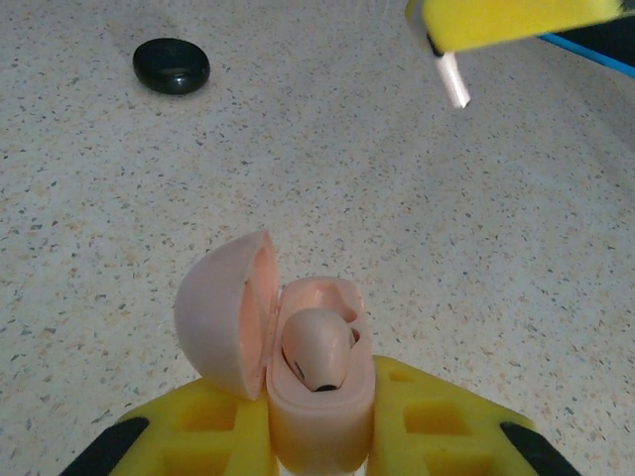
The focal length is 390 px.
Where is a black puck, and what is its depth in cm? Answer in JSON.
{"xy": [171, 65], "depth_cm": 24.9}
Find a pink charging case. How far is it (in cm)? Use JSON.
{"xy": [319, 426], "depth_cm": 6.3}
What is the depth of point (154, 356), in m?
0.159
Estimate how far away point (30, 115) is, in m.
0.225
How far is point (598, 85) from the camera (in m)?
0.401
